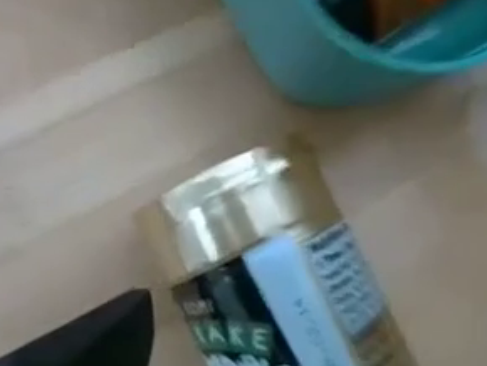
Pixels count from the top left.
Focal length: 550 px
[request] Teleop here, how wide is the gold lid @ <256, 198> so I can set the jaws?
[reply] 2.3 centimeters
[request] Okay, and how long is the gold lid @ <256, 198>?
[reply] 5.1 centimeters
